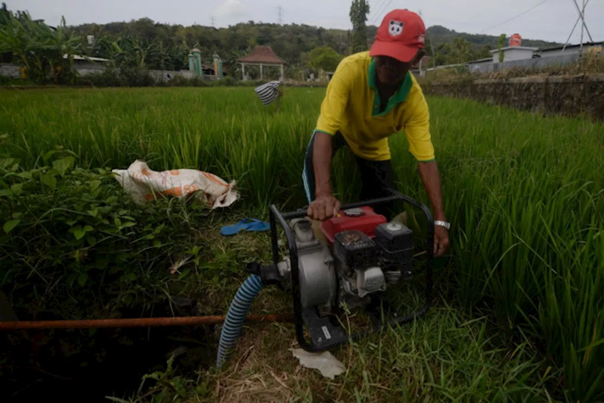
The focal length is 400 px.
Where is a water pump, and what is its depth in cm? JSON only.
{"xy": [344, 267], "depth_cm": 103.5}
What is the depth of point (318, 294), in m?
1.061
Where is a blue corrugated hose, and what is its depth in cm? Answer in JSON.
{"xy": [238, 316], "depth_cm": 116.2}
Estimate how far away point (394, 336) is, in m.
1.138
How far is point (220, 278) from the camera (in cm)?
152.3
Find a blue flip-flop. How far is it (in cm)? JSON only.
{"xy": [245, 226], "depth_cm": 170.5}
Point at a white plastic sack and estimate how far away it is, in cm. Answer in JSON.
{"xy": [176, 185], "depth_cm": 175.3}
